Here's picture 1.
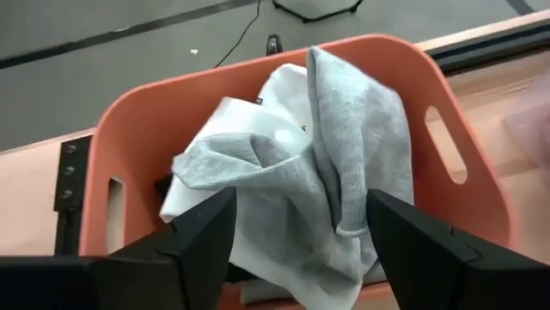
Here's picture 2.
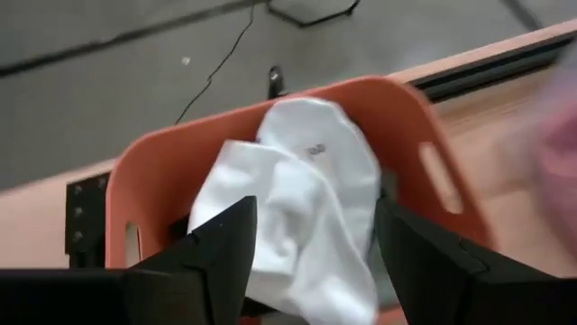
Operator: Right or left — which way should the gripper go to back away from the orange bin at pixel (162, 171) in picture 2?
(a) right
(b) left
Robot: (a)
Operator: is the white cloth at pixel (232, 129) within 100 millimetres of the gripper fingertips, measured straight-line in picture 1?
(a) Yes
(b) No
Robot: (a)
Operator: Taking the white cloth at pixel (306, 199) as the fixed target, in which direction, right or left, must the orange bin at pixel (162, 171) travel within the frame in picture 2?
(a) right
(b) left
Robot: (a)
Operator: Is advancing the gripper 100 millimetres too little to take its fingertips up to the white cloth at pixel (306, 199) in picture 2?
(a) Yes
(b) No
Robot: (b)
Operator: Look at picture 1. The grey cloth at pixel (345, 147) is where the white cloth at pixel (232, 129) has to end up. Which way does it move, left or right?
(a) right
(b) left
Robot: (a)
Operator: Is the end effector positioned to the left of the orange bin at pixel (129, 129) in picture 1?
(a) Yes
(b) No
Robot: (b)
